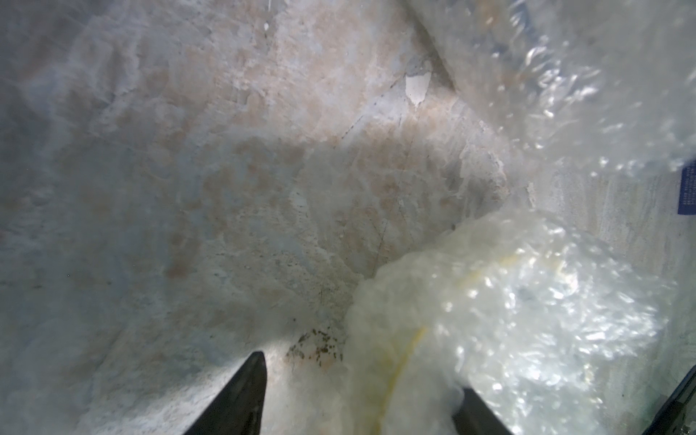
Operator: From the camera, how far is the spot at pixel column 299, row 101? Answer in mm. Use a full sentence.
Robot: From the lens, the spot at pixel column 299, row 101 is about 110 mm away.
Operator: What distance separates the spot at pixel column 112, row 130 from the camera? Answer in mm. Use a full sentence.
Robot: The range from the camera to the spot at pixel column 112, row 130 is 86 mm.
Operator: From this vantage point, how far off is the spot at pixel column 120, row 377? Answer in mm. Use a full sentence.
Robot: The spot at pixel column 120, row 377 lies at roughly 91 mm from the camera.
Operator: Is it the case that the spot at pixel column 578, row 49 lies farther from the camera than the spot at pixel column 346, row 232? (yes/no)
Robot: no
